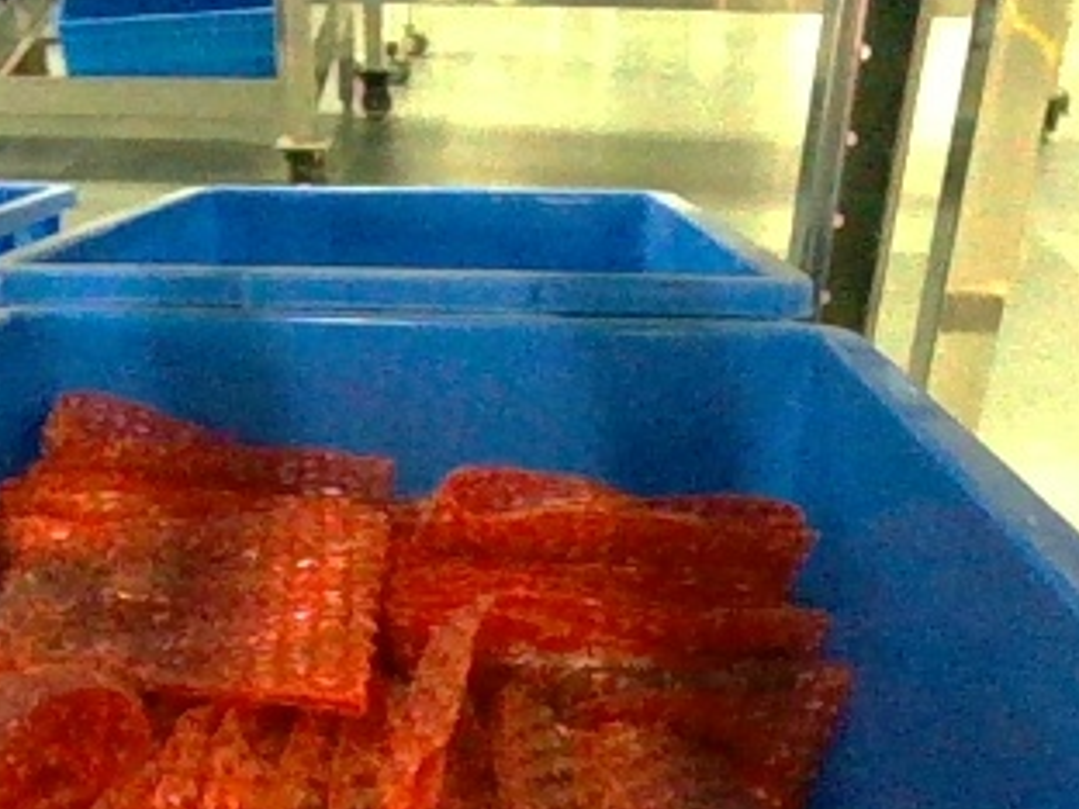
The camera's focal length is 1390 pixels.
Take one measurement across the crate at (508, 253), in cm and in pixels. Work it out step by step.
Actual size ≈ 35.3 cm
Edge pixels: (29, 248), (773, 257)
Size in the image = √((773 − 29)² + (257 − 248)²) = 744 px
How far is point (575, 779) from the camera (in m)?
0.404
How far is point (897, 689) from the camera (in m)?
0.397
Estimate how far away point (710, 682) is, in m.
0.460
